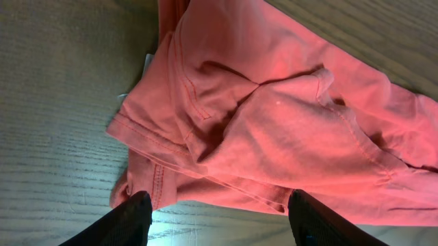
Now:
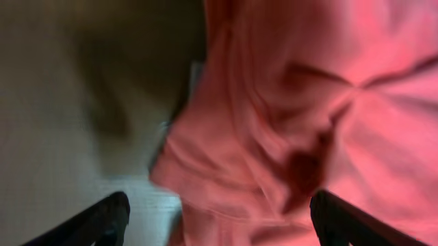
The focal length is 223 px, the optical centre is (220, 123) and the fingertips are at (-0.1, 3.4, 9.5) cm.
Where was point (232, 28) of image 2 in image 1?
[172, 34]
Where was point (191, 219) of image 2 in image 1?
[134, 159]
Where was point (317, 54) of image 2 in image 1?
[226, 58]
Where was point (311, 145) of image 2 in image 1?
[224, 119]
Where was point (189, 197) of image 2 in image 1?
[134, 145]
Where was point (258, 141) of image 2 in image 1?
[187, 112]
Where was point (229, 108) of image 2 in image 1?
[167, 84]
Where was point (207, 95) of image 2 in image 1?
[153, 74]
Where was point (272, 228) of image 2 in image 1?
[194, 181]
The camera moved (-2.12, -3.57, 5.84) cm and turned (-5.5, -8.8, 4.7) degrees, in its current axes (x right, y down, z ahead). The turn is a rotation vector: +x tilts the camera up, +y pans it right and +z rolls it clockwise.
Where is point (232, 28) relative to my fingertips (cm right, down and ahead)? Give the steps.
In image 1: (172, 34)
Lens distortion: small
With the camera's turn undone = (172, 34) rotated by (5.5, 8.8, -4.7) degrees = (198, 14)
Shift in x = 198 − 232 = -34 px
Pixels from centre = 198 − 220 = -22 px
Depth = (focal length × move right − pixels from centre × move ahead) / shift = (223 × (-2.12) − (-22) × 5.84) / (-34) = (-472.76 − (-128.48)) / (-34) = -344.28 / (-34) = 10.1 cm
Right of the camera = (x − centre x) × depth / focal length = (232 − 220) × 10.1 / 223 = 0.5 cm
Down from the camera = (y − centre y) × depth / focal length = (28 − 123) × 10.1 / 223 = -4.3 cm
Offset = (right, down, depth) − fingertips = (0.5, -4.3, 10.1) − (-0.1, 3.4, 9.5) = (0.6, -7.7, 0.6) cm
Between the fingers? no
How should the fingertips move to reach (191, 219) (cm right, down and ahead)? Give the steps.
In image 1: (134, 159)
Lens distortion: small
With the camera's turn undone = (134, 159) rotated by (5.5, 8.8, -4.7) degrees = (174, 141)
Shift in y = 141 − 219 = -78 px
Pixels from centre = 141 − 123 = 18 px
Depth = (focal length × move down − pixels from centre × move ahead) / shift = (223 × (-3.57) − 18 × 5.84) / (-78) = (-796.11 − 105.12) / (-78) = -901.23 / (-78) = 11.6 cm
Right of the camera = (x − centre x) × depth / focal length = (191 − 220) × 11.6 / 223 = -1.5 cm
Down from the camera = (y − centre y) × depth / focal length = (219 − 123) × 11.6 / 223 = 5.0 cm
Offset = (right, down, depth) − fingertips = (-1.5, 5.0, 11.6) − (-0.1, 3.4, 9.5) = (-1.4, 1.6, 2.1) cm
Between the fingers? no
